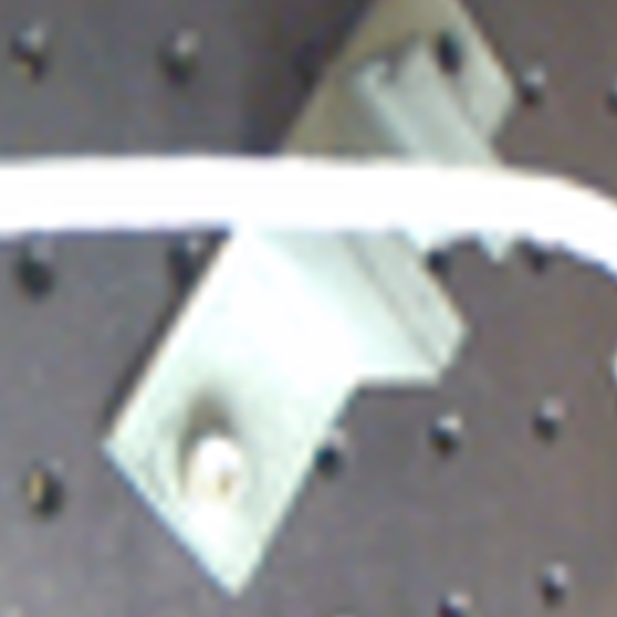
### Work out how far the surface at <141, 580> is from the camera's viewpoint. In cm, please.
About 16.4 centimeters.

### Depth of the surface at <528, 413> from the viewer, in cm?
The surface at <528, 413> sits about 20.2 centimeters away.

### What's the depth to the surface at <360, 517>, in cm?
18.3 centimeters or so.

